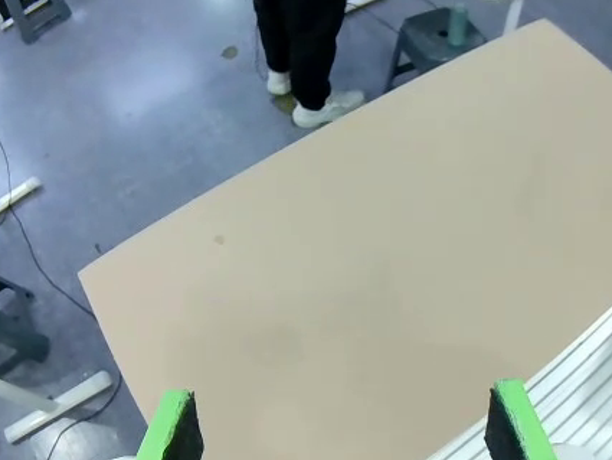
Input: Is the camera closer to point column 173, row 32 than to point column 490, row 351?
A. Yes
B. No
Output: B
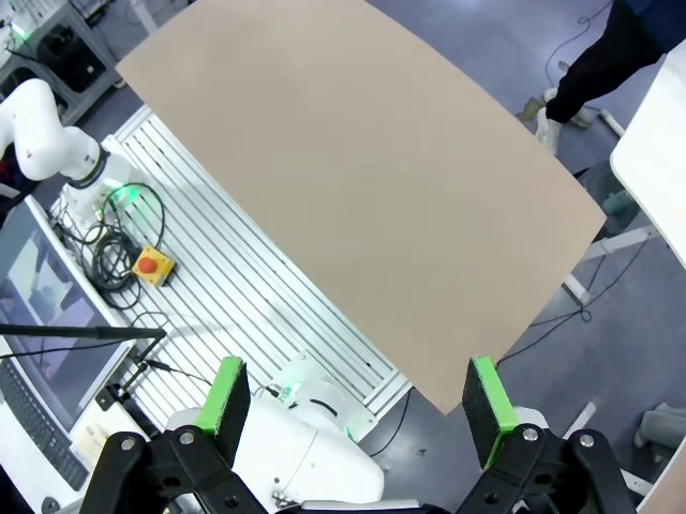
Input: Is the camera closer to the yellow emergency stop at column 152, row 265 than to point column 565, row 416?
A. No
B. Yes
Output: B
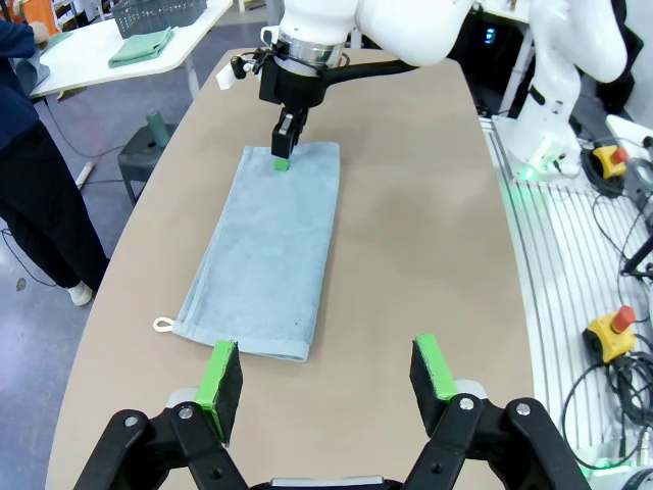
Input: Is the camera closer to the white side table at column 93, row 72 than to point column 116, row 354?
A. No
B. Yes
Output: A
